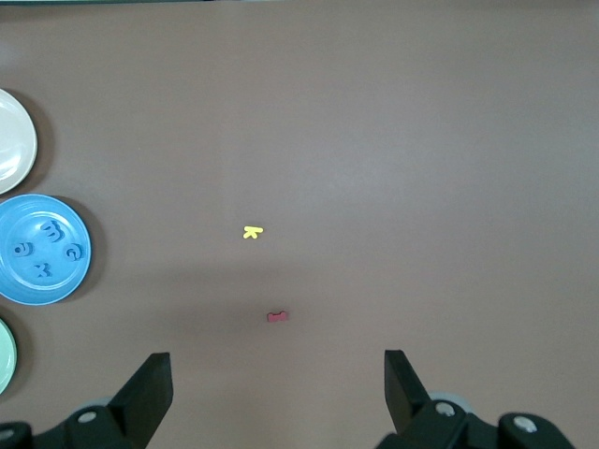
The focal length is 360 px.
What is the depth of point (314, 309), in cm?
67.2
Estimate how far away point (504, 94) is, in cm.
65.5
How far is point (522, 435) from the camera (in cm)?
9.1
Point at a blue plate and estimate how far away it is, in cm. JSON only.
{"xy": [44, 238], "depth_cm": 65.6}
